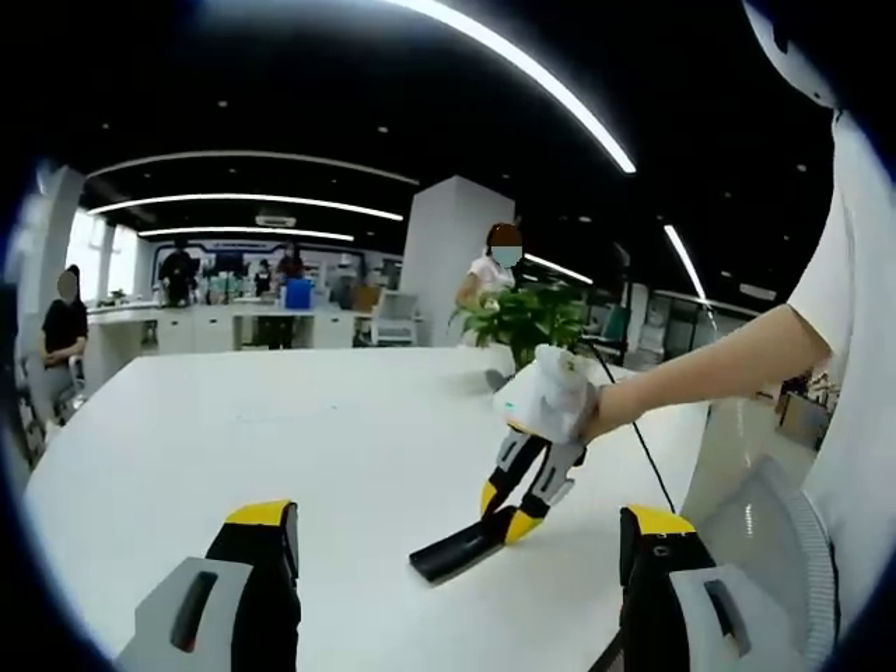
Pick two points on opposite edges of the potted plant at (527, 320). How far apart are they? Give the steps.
Actual size ≈ 34.7 cm
Endpoints: (476, 344), (580, 296)
Size in the image = √((580 - 476)² + (344 - 296)²) = 115 px
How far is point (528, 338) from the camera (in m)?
0.772
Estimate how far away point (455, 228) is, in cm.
294.7
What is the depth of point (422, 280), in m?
3.276
